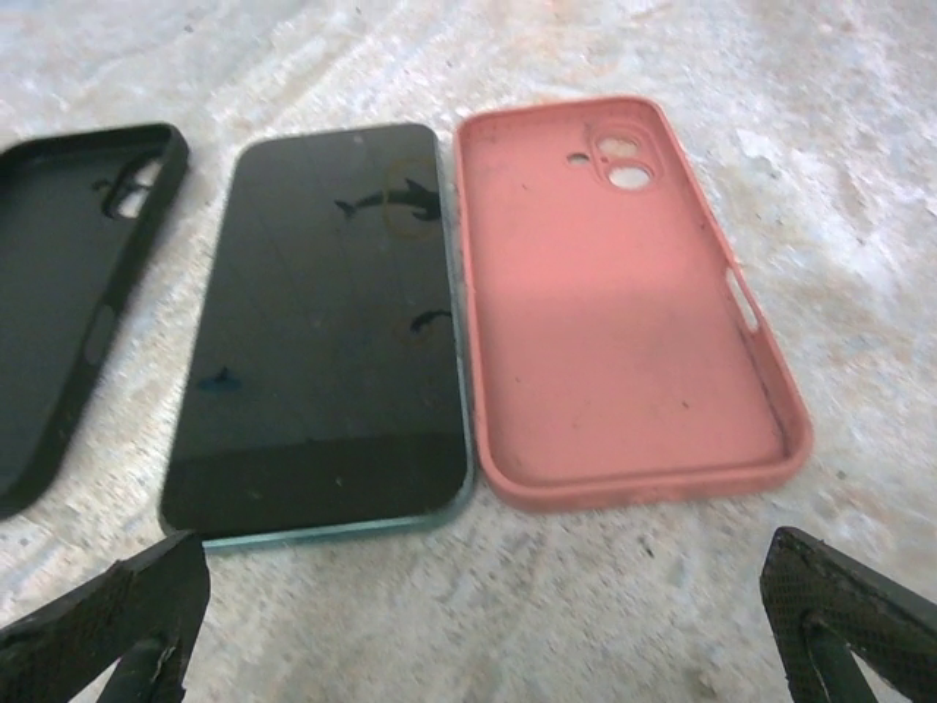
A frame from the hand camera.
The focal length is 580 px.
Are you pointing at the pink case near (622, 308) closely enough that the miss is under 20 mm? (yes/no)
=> no
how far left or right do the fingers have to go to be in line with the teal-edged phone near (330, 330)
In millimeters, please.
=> Probably 41 mm to the left.
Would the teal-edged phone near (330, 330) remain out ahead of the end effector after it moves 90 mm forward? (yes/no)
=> no
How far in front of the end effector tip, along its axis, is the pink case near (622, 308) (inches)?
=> I'd say 3.2 in.
